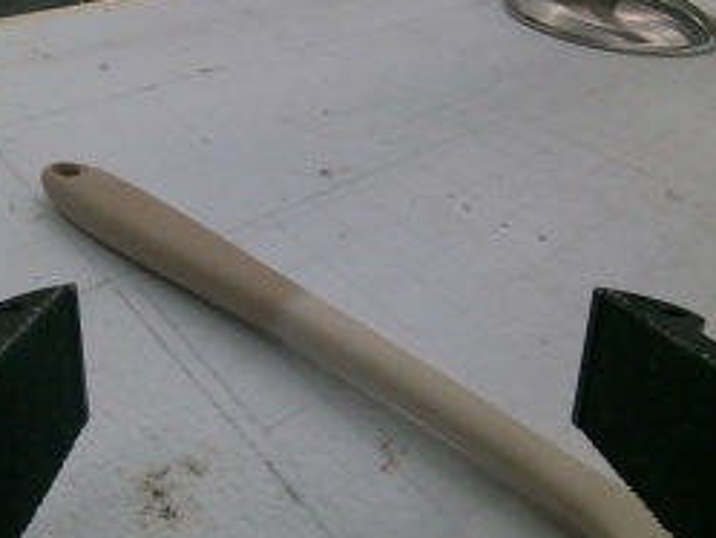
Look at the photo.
Query: How much distance separates the camera from the spot at column 245, row 220? (Unit: inches)
Result: 9.1
Query: please estimate depth for the spot at column 286, row 338
(Unit: inches)
Result: 6.9
Query: Tell me the distance from the viewpoint to the spot at column 421, row 447. (Unit: inches)
Result: 6.4
